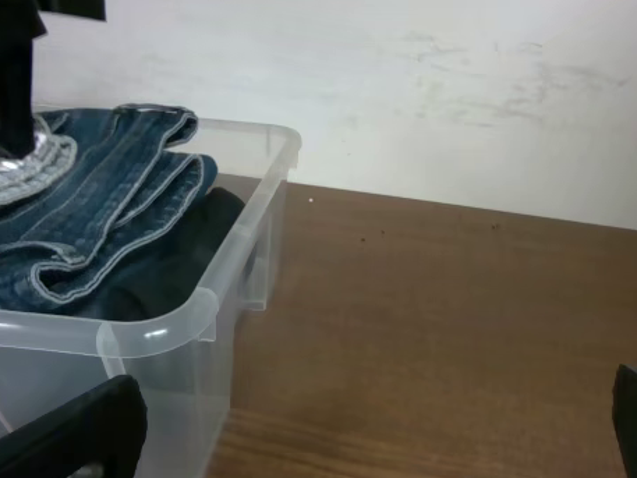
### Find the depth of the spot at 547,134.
54.2 centimeters

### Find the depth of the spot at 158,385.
19.8 centimeters

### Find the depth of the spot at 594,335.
38.4 centimeters

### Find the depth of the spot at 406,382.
33.0 centimeters

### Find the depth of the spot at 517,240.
53.0 centimeters

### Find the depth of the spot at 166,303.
26.1 centimeters

